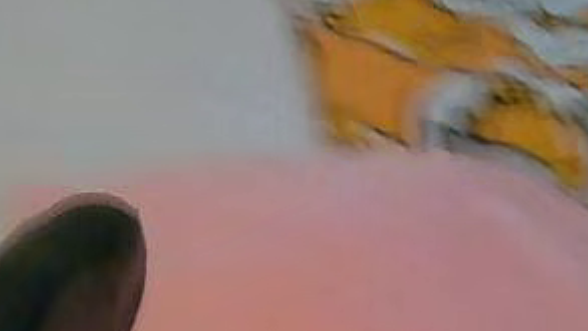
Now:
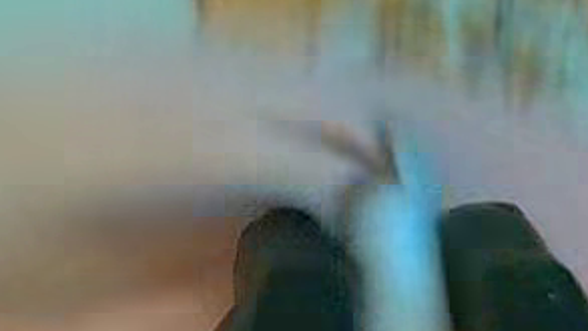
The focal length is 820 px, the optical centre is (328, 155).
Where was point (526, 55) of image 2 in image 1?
out of view
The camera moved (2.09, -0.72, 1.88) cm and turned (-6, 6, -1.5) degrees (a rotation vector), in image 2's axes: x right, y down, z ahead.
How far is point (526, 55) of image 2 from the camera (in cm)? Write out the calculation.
Match in image 1: out of view, so can't triangulate
Depth ~ 58.8 cm
